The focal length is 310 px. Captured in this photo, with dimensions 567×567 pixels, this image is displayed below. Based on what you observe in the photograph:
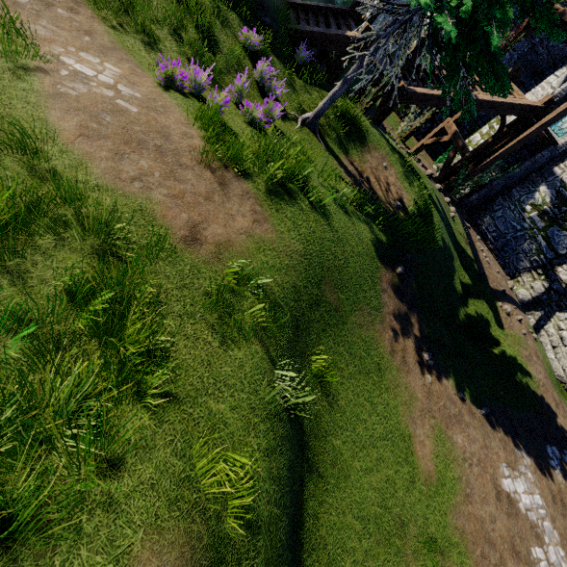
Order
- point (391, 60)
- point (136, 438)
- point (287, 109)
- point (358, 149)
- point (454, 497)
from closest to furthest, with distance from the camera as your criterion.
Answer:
point (136, 438), point (454, 497), point (287, 109), point (358, 149), point (391, 60)

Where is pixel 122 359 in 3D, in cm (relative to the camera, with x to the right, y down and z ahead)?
(-154, 73, 289)

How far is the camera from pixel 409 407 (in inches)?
281

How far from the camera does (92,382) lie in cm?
256

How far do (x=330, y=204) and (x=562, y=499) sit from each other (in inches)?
404

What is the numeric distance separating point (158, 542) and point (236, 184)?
4953 mm

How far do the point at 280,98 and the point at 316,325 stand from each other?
713 centimetres

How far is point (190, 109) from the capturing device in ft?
19.8

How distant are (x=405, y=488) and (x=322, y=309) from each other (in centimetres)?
374

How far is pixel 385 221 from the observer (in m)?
8.69

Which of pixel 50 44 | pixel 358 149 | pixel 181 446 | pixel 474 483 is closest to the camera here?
pixel 181 446

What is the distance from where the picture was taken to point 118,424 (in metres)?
2.58

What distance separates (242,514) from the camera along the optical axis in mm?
2854

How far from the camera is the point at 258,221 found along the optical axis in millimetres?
5487

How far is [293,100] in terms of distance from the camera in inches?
374

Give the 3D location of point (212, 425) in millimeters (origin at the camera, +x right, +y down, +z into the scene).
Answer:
(-774, 1539, 3313)

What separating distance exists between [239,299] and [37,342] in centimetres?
229

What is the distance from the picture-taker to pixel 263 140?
6346mm

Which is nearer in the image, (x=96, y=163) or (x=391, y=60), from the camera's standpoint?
(x=96, y=163)

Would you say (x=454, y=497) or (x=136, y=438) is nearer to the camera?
(x=136, y=438)

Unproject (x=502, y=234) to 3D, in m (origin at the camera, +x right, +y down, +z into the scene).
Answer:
(11.07, -2.48, 15.96)

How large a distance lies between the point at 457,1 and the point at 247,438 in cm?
742
